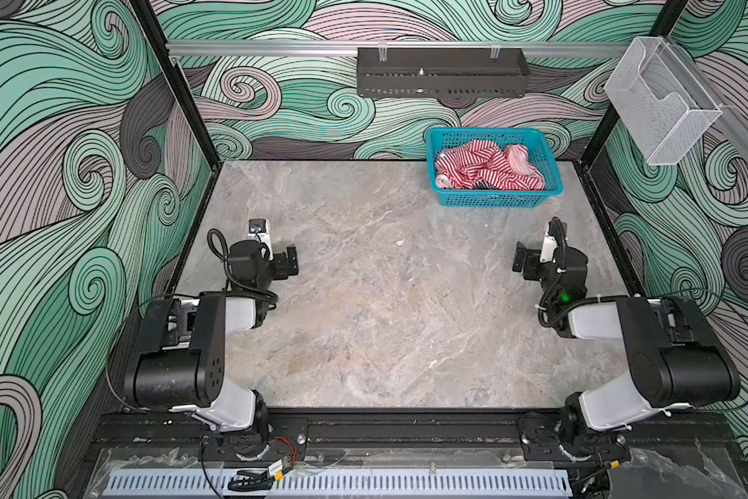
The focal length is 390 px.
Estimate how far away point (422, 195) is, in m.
1.152
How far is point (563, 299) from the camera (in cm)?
74.3
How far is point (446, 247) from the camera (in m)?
1.035
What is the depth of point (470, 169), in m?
1.073
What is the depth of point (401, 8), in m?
0.904
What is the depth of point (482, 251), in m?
1.032
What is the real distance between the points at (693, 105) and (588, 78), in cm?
29.9
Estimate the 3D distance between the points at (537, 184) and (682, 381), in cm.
69.8
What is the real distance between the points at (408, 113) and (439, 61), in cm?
20.3
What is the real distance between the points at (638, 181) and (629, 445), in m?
0.623
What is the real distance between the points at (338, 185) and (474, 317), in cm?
53.6
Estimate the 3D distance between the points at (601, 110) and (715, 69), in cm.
34.1
